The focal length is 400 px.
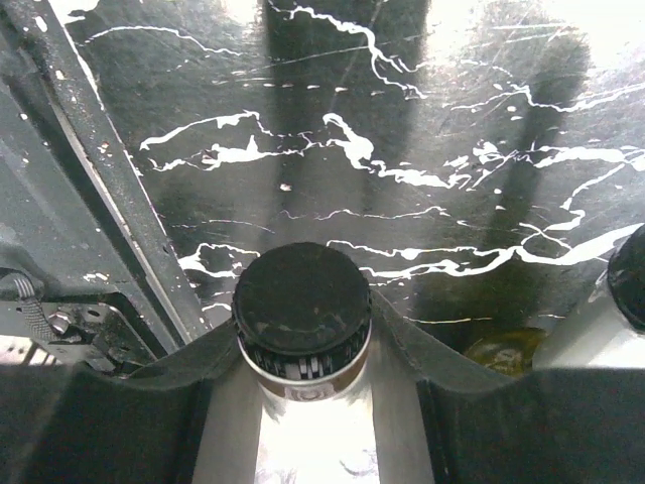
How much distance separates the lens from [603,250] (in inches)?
6.16

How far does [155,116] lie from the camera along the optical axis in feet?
0.404

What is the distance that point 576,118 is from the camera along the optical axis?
0.376ft

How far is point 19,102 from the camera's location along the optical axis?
0.127 m

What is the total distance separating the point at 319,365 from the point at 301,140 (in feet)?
0.229

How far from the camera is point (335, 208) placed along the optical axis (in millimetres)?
148

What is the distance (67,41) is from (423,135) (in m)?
0.110

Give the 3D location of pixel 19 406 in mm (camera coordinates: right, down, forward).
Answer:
(-24, 13, 31)

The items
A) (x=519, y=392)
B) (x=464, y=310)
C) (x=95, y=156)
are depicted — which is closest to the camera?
(x=519, y=392)

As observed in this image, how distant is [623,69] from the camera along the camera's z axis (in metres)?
0.103

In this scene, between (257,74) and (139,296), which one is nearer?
(257,74)

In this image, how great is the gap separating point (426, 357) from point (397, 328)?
0.064 ft

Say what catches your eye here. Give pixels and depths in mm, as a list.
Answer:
- bottle (301, 301): 102 mm

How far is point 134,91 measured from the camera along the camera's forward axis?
4.61 inches

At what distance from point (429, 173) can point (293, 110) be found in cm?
5.0

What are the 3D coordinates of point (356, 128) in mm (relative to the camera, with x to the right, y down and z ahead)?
(10, -36, 122)

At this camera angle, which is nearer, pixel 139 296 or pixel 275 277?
pixel 275 277

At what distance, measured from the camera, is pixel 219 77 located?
11.2cm
